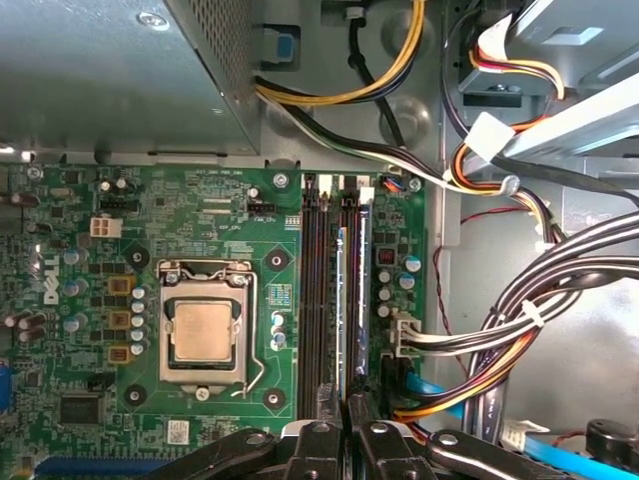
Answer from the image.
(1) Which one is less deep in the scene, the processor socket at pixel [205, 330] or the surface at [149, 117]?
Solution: The nearer one is the surface at [149, 117].
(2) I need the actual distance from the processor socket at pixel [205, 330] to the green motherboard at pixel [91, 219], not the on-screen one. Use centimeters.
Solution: Best guess: 8.2 cm.
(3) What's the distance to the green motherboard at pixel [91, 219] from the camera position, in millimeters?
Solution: It's roughly 202 mm from the lens.
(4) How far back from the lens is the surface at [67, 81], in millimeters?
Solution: I'd estimate 122 mm.
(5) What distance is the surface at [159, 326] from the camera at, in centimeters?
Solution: Somewhere near 21.1 cm.
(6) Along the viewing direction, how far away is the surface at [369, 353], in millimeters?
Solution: Approximately 208 mm.
